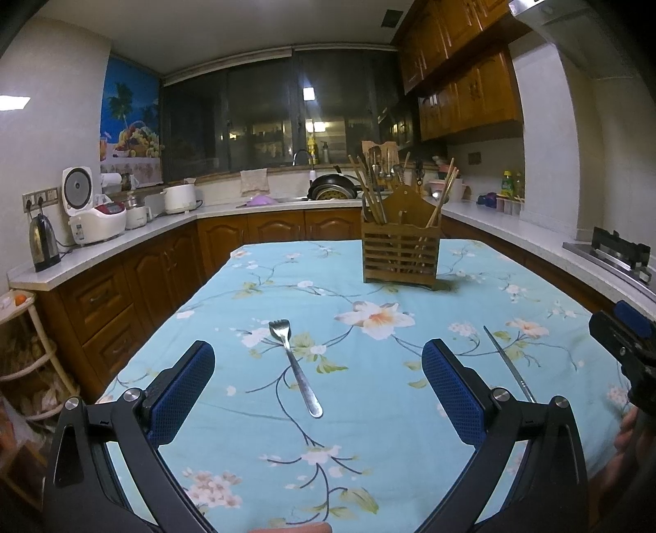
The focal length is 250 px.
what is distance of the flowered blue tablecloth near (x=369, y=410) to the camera about 0.20m
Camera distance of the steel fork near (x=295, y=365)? about 0.27m
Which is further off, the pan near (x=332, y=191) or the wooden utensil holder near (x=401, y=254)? the pan
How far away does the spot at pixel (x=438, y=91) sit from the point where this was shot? about 1.30m
